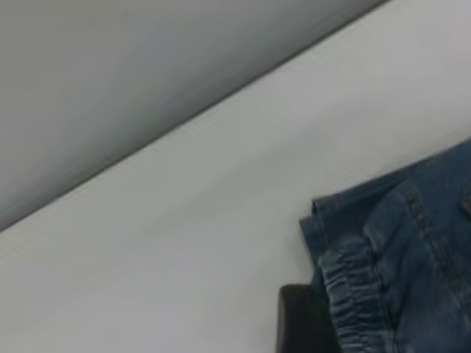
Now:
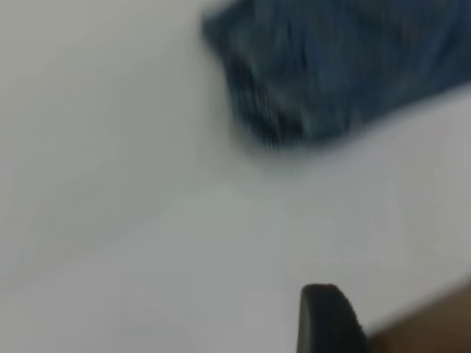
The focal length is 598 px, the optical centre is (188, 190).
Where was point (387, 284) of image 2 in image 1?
out of view
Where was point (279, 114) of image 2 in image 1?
out of view
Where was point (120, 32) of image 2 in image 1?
[235, 316]
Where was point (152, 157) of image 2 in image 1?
out of view
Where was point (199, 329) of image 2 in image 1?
out of view
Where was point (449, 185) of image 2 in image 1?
out of view
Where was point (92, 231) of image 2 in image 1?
out of view
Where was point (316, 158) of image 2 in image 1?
out of view
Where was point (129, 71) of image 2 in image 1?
out of view
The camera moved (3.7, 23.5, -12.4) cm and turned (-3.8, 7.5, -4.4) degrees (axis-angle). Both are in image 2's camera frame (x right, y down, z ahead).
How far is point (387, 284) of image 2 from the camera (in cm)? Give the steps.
In image 1: out of view, so can't triangulate
Depth by eye ≈ 49.3 cm
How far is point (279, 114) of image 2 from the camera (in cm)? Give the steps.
In image 1: out of view, so can't triangulate
Depth by eye ≈ 53.3 cm
